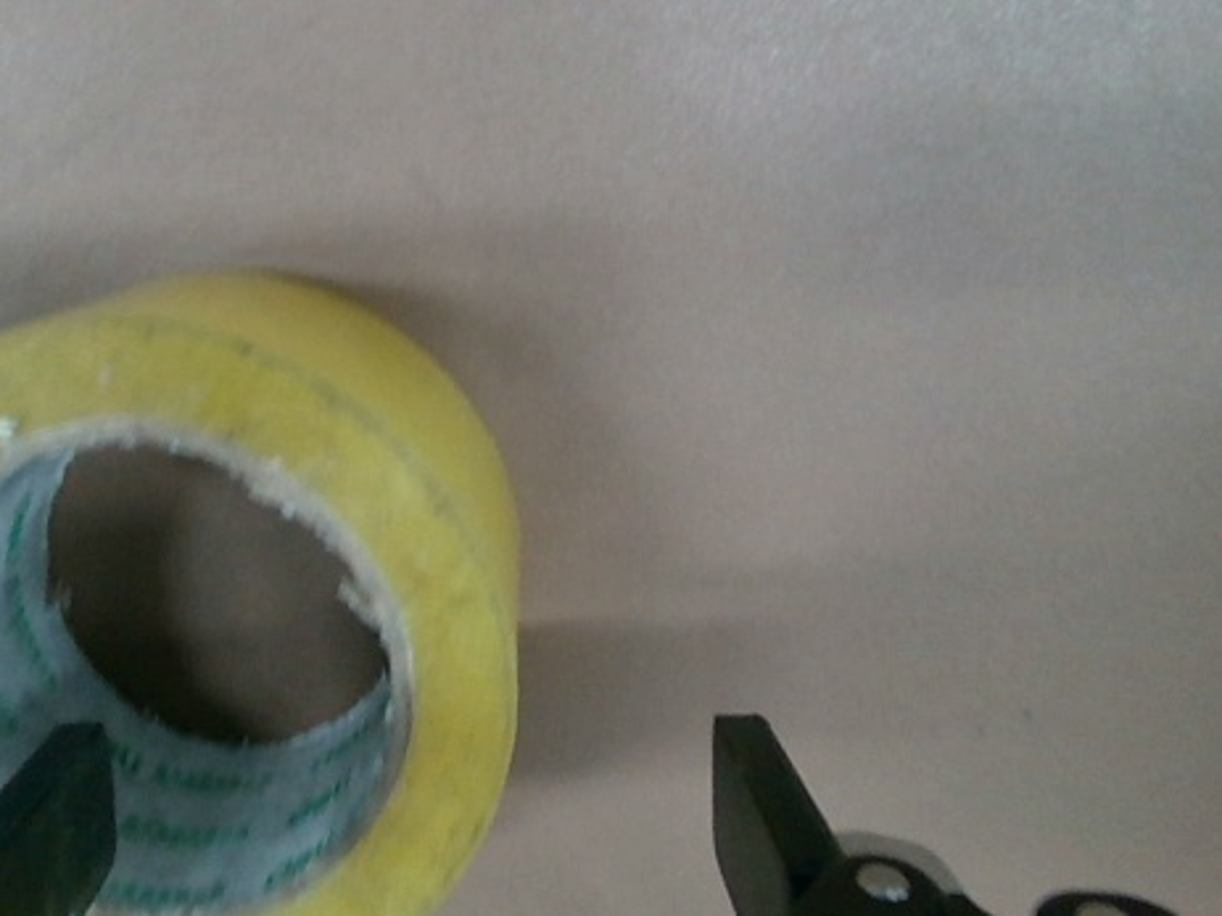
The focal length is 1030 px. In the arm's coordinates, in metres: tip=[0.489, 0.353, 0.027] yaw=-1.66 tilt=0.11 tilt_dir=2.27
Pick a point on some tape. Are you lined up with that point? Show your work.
Tape: at (278, 861)
Going straight down, the gripper lands at: (414, 737)
Offset right in the picture ~ -0.020 m
Offset up in the picture ~ -0.013 m
Picture right, in the arm's axes = (cos(yaw), sin(yaw)) = (cos(-1.66), sin(-1.66)) = (-0.089, -0.996)
Picture up, in the arm's axes = (-sin(yaw), cos(yaw)) = (0.996, -0.089)
Move = offset right * picture right + offset up * picture up = -0.020 * (-0.089, -0.996) + (-0.013) * (0.996, -0.089) = (-0.011, 0.021) m
Goal = tip + move = (0.489, 0.353) + (-0.011, 0.021) = (0.478, 0.374) m
Length of the move = sqrt((-0.011)**2 + 0.021**2) = 0.024 m
Lined up (within 0.02 m)? 0.024 >= 0.02, so no
